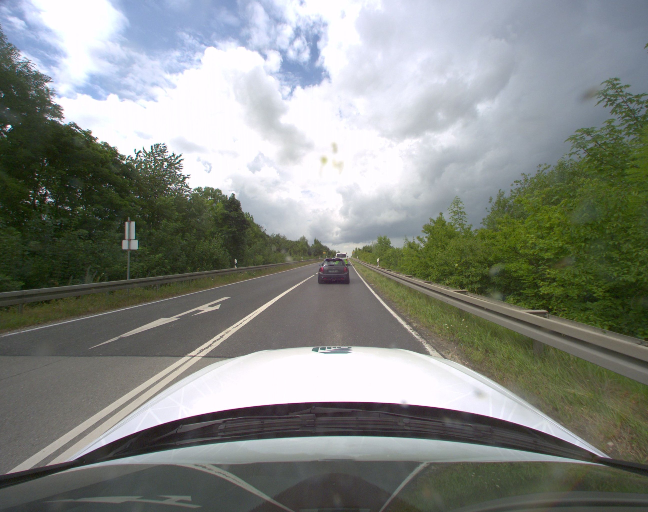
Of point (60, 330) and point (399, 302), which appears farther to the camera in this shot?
point (399, 302)

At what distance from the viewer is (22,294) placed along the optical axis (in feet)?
18.9

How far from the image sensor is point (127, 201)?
1620 centimetres

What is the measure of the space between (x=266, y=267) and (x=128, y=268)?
476 inches

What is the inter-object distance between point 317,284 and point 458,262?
23.2 ft

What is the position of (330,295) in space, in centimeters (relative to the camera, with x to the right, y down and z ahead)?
(6, 156, 933)

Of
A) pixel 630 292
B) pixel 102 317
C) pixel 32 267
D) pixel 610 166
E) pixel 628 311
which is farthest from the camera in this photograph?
pixel 32 267

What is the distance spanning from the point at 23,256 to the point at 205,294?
508cm

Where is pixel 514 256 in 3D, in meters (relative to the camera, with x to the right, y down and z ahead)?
(5.38, 0.06, 7.01)

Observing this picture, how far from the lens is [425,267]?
11.4m

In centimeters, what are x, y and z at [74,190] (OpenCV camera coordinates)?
(-1450, -362, 1383)

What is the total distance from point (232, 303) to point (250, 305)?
746 mm

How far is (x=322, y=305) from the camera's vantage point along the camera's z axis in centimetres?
745

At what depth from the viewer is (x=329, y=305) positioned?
24.7ft

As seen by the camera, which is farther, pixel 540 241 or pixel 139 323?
pixel 139 323

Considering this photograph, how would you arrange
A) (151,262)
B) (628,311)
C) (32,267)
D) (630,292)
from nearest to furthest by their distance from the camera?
(630,292)
(628,311)
(32,267)
(151,262)

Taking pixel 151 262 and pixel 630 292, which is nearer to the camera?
pixel 630 292

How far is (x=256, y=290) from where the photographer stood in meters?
10.7

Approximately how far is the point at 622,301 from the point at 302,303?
6902mm

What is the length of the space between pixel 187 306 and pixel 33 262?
562 centimetres

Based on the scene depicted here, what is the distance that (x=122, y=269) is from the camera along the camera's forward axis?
33.2 feet

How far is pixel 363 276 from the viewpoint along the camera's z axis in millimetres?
18221

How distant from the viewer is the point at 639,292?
3.19 m
